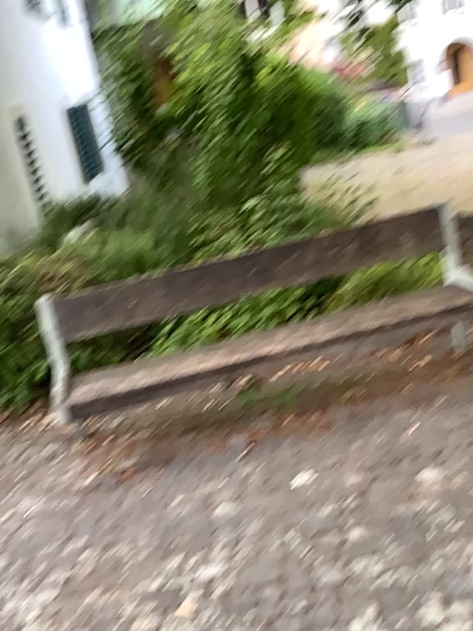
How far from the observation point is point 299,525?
323cm

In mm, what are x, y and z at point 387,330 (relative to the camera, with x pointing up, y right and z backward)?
(-67, 667, -4190)

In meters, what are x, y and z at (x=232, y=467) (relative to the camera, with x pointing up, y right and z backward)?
(-0.62, -0.02, -3.86)

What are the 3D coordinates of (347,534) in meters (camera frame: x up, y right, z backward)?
(-0.72, 0.36, -3.09)

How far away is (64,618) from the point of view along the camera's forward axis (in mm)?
2908

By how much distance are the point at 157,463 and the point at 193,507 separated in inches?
22.1

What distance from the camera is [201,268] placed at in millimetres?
4486

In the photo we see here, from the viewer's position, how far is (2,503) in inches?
156

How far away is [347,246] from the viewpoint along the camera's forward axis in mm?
4627

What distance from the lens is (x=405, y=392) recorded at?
441 centimetres

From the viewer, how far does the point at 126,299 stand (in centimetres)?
440

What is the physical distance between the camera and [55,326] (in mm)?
4316

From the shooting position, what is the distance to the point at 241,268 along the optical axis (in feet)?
14.8
